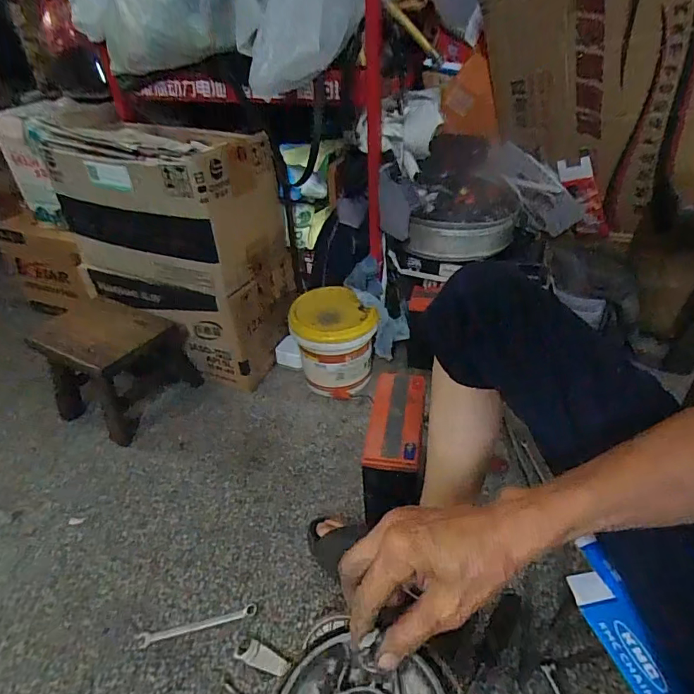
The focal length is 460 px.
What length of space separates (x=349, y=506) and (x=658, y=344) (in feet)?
2.463

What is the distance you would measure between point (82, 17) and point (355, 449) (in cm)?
101.2

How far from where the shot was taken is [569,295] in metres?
0.978

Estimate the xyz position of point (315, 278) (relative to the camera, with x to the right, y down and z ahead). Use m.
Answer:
(-0.074, -0.161, 1.091)

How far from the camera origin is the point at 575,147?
87.8 cm

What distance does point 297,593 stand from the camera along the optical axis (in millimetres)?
650

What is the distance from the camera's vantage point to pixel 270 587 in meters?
0.662

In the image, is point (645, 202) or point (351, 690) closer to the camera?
point (351, 690)

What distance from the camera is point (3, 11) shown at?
4.688ft

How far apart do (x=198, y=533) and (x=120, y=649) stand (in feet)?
0.574

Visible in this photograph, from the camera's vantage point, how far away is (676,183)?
0.796m

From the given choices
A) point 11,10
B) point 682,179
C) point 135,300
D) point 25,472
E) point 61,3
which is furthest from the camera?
point 11,10

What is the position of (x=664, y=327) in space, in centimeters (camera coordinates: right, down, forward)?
(67.3, -4.1, 97.8)

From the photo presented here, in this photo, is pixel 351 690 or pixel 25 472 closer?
pixel 351 690

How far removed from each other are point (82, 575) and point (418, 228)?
0.822 metres

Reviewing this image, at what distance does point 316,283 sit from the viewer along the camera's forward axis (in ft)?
3.611

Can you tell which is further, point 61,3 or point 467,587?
point 61,3

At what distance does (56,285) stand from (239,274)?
2.226 ft

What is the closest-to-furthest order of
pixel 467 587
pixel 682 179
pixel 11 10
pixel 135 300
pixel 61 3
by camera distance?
pixel 467 587, pixel 682 179, pixel 135 300, pixel 61 3, pixel 11 10

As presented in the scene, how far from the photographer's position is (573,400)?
1.049 meters

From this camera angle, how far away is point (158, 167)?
2.395ft

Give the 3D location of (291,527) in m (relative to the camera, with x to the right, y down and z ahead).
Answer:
(-0.088, 0.287, 0.735)

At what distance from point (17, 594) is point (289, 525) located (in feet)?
1.325
